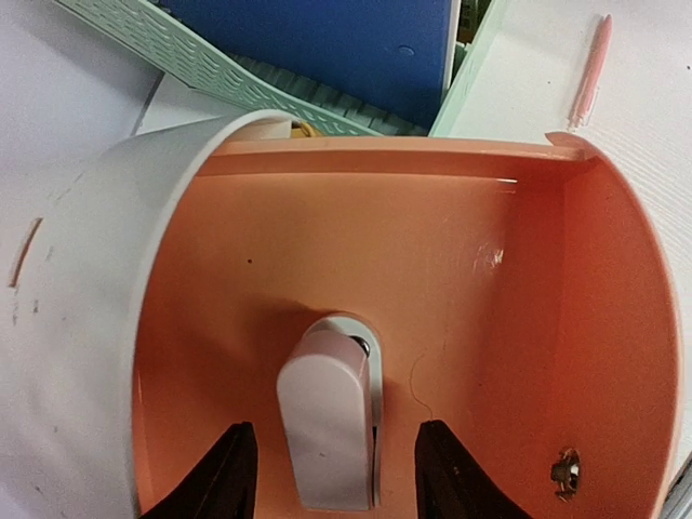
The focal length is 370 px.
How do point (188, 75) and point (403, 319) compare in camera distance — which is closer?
point (403, 319)

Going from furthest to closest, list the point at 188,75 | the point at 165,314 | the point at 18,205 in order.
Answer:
the point at 188,75
the point at 165,314
the point at 18,205

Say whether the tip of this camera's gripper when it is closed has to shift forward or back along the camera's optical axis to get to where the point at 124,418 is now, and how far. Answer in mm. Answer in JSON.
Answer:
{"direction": "back", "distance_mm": 36}

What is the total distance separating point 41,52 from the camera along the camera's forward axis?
22.7cm

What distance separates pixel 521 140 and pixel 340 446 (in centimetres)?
28.1

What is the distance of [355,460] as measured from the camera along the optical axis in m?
0.088

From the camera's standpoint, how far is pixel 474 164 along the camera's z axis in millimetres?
96

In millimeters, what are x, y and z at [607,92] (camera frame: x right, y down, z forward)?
(246, -146, 248)

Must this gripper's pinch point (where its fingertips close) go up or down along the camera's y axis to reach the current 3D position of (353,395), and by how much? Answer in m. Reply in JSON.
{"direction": "up", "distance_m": 0.019}

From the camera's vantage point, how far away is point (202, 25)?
9.84 inches

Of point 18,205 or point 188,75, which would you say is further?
point 188,75

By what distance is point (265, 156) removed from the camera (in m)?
0.103

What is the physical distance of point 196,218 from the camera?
0.124 metres

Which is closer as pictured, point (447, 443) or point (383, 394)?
point (447, 443)

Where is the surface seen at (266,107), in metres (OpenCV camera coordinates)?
(-0.056, -0.117, 0.277)

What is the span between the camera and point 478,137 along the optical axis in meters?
0.279

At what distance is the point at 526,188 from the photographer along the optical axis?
4.00 inches

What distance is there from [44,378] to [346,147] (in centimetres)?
9.7

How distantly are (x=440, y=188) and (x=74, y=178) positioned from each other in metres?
0.113

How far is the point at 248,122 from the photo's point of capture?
0.099 meters

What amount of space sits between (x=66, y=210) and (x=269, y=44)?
0.228m

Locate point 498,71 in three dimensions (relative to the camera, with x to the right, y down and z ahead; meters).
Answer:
(0.142, -0.158, 0.273)

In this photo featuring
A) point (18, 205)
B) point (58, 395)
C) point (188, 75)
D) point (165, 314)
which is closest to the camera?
point (58, 395)

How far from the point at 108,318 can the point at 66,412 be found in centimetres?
2.6

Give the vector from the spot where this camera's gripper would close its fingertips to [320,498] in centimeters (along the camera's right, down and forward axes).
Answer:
(-0.4, 2.1, 0.1)

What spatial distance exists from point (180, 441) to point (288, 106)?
0.696 ft

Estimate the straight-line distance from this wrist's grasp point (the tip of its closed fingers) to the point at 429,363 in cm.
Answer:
3.9
